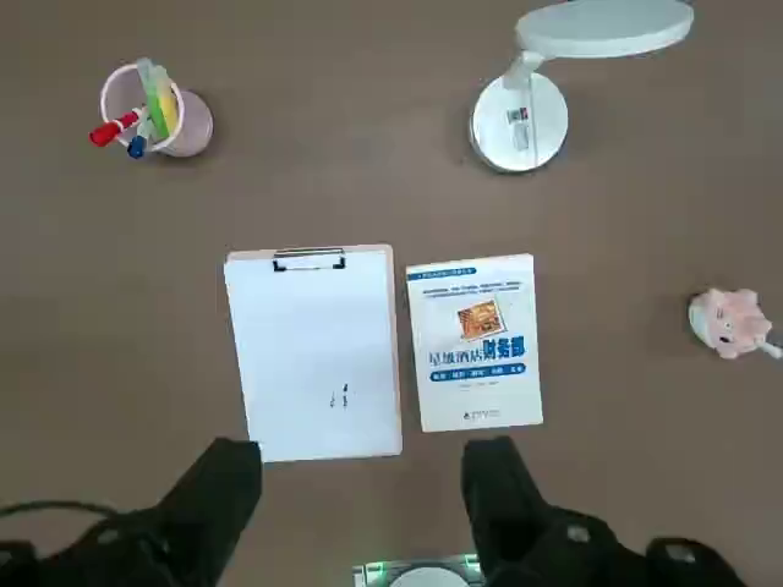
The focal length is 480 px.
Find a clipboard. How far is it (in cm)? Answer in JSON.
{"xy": [316, 351], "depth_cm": 65.8}
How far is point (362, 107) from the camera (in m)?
0.601
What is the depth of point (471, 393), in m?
0.665
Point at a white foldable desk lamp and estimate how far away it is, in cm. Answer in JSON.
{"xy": [521, 118], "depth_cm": 58.1}
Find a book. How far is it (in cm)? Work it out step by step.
Position in the image: (474, 341)
Opposite edges: (468, 260), (483, 427)
Apparent span = sqrt((483 - 468)**2 + (427 - 260)**2) = 168 px
Actual span ~ 24.1 cm
Distance from the camera = focal length * actual span / apparent span = 480 * 24.1 / 168 = 68.9 cm
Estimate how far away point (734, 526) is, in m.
0.726
